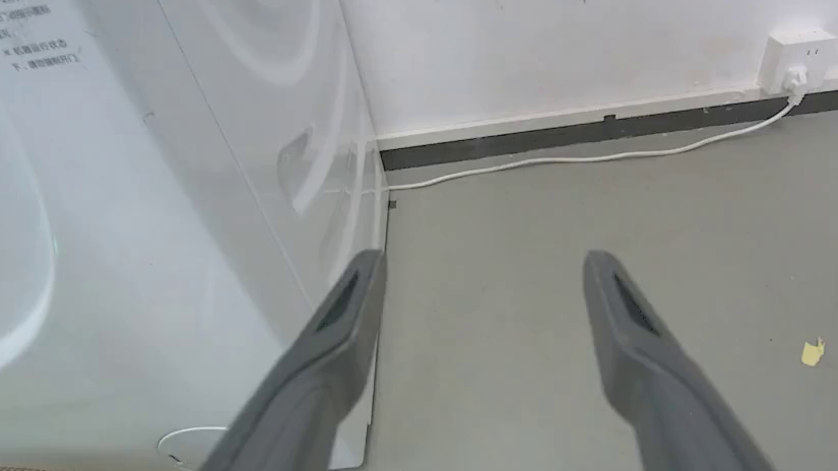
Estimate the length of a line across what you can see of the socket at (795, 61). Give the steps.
Real size: about 10.5 cm
Opposite edges: (763, 61), (831, 61)
Size in the image = 831 - 763 = 68 px
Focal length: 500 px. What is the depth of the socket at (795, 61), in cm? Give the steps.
Depth = focal length * real size / size in the image = 500 * 10.5 / 68 = 77.2 cm
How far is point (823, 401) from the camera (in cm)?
51.5
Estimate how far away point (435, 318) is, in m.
0.66
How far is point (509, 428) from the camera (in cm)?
53.7
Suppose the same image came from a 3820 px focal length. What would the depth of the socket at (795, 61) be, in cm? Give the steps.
Depth = focal length * real size / size in the image = 3820 * 10.5 / 68 = 589.9 cm
